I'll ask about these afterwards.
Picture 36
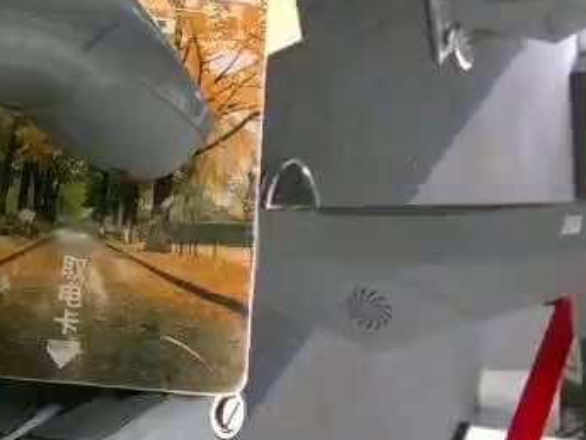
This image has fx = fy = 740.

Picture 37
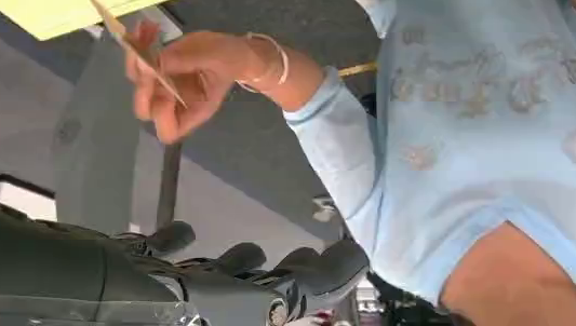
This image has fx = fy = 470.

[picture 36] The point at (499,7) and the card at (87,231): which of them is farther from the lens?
My answer is the point at (499,7).
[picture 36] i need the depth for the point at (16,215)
Roughly 111 millimeters from the viewpoint.
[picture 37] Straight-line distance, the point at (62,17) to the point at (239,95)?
~1566 millimeters
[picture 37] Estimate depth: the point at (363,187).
Estimated at 641 millimeters.
